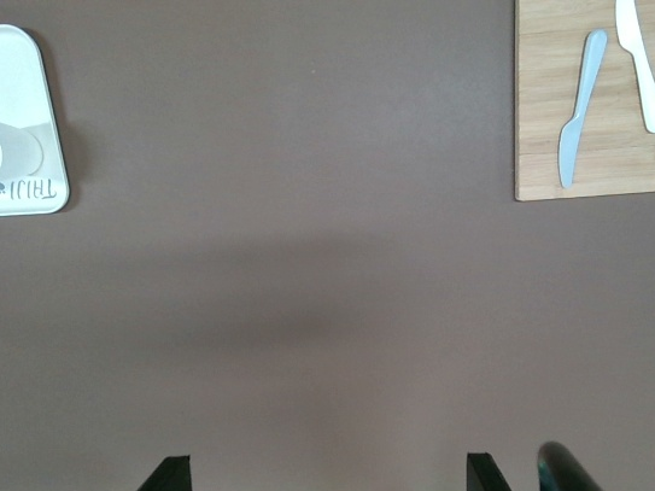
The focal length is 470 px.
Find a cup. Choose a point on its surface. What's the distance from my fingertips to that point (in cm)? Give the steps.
Where the fingertips would meet: at (329, 461), depth: about 16.4 cm
Cup: at (7, 153), depth: about 52.9 cm
Ahead = object depth - fingertip depth = 52.9 - 16.4 = 36.5 cm
Right of the fingertips: about -39.2 cm
Down from the fingertips: about -21.7 cm
Total distance = sqrt(ahead^2 + right^2 + down^2) = sqrt(36.5^2 + (-39.2)^2 + (-21.7)^2) = 57.8 cm
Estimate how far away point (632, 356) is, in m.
0.636
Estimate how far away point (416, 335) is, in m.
0.642
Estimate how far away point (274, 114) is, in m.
0.575
